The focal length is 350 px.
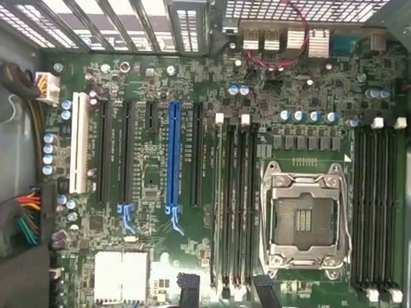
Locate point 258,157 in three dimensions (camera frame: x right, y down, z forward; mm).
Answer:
(48, 4, 309)

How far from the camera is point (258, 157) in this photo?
0.309 m

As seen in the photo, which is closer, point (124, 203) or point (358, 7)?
point (358, 7)

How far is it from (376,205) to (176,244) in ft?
0.593

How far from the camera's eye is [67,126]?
1.008 ft

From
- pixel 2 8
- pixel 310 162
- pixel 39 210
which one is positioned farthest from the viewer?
pixel 310 162

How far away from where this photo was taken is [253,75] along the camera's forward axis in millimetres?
310

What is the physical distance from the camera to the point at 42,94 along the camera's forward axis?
0.934 feet

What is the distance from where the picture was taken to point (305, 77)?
1.010ft

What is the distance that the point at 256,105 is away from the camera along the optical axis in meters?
0.311

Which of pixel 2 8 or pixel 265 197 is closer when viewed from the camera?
pixel 2 8

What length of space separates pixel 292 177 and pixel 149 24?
0.564ft

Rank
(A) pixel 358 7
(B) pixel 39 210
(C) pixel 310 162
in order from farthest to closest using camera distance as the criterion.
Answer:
1. (C) pixel 310 162
2. (B) pixel 39 210
3. (A) pixel 358 7

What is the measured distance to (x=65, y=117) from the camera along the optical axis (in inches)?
11.95

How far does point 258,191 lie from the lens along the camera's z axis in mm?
308

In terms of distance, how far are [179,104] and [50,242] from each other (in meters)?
0.164

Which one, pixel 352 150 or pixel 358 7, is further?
pixel 352 150

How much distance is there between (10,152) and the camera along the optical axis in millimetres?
271

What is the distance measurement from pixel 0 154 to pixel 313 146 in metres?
0.251

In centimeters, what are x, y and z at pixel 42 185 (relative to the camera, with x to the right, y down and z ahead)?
(-13.5, 2.6, 28.8)

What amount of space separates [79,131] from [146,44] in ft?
0.305

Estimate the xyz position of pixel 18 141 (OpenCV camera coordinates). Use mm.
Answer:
(-151, -10, 282)

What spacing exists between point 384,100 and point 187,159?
186mm
